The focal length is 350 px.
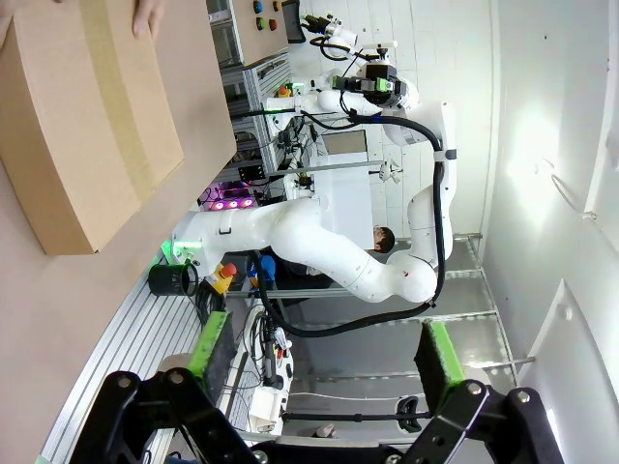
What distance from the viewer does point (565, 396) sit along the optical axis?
73.35 inches

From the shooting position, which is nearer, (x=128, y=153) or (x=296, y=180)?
(x=128, y=153)

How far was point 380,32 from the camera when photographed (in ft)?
9.043

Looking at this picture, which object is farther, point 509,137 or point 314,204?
point 509,137

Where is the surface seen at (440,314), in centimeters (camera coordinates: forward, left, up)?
(323.8, -128.6, -76.5)

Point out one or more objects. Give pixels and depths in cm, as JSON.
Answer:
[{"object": "box", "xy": [86, 116], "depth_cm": 31.8}]

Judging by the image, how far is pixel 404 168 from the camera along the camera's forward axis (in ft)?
11.434

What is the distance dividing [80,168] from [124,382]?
0.316m

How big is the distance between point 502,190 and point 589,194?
62.13 inches

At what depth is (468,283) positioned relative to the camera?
348.9cm

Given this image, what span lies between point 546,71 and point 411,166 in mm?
1758

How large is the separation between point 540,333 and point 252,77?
2742 millimetres

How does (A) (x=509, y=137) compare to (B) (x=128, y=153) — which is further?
(A) (x=509, y=137)

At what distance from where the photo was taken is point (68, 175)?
29.8 centimetres

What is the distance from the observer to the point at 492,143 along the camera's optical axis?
3.212 meters

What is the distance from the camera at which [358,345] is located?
310.6 cm

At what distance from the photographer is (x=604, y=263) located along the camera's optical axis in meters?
1.506

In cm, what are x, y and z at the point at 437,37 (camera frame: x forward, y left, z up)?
(270.1, -116.8, 182.6)
